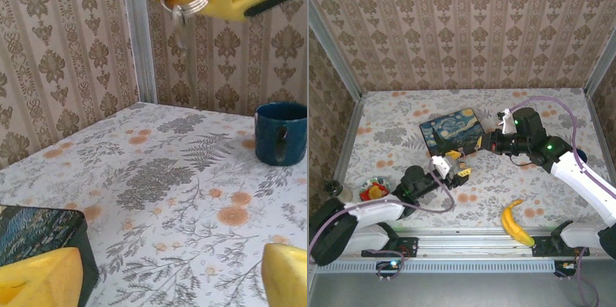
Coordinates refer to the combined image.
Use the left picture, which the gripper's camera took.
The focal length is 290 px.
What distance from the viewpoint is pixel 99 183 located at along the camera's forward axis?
49.7 centimetres

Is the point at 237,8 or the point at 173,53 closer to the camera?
the point at 237,8

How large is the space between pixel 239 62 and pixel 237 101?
98mm

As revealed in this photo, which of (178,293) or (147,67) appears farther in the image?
(147,67)

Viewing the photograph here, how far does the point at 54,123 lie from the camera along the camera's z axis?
0.681 meters

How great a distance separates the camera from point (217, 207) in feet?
1.323

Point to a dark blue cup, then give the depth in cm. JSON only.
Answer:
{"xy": [284, 131], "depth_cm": 42.8}

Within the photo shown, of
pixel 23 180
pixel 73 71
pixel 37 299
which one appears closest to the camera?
pixel 37 299

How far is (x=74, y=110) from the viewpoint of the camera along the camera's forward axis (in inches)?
28.27

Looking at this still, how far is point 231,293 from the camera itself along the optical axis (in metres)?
0.285

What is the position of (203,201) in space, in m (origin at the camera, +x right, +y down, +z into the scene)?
(0.074, 0.069, 0.421)

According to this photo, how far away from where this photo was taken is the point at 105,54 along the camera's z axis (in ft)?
2.501

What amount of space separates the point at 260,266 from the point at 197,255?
0.228ft

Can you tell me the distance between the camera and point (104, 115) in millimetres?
798

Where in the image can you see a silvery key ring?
[185, 3]

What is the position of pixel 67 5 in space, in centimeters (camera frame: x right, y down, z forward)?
(-18.9, -32.9, 64.8)

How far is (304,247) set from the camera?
0.323m

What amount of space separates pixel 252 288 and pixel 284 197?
165 mm

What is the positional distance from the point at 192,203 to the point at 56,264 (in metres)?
0.352
